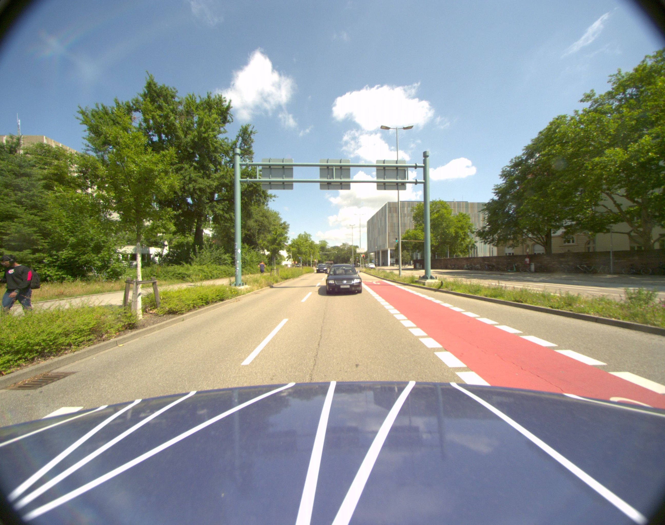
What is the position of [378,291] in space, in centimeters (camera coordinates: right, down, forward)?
(239, 142, 1262)

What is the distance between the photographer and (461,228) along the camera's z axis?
48.1 metres

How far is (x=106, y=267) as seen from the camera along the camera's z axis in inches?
536

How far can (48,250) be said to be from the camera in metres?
12.3

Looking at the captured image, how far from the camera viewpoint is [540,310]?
21.8ft

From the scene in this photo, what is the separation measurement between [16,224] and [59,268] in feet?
8.50

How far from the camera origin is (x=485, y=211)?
31.4 meters

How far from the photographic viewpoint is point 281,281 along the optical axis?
18636 millimetres

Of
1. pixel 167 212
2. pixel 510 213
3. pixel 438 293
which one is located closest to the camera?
pixel 167 212

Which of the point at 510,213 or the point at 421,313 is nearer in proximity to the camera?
the point at 421,313

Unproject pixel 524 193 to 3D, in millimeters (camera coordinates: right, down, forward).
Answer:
(21706, -8193, 26604)

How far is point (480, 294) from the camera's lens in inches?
357

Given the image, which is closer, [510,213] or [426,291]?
[426,291]

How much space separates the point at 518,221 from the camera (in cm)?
2662

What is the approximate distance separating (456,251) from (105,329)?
5774cm

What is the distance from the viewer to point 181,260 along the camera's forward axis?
73.2 feet

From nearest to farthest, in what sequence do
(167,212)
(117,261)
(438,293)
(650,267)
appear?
(167,212), (438,293), (117,261), (650,267)

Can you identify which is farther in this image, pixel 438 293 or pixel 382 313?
pixel 438 293

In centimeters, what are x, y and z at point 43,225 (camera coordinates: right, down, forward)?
(-1506, -207, 1211)

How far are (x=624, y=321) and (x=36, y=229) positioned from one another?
75.6 ft

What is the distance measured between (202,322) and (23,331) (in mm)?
3357

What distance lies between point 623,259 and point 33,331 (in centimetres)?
3640

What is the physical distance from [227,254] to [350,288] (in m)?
18.1
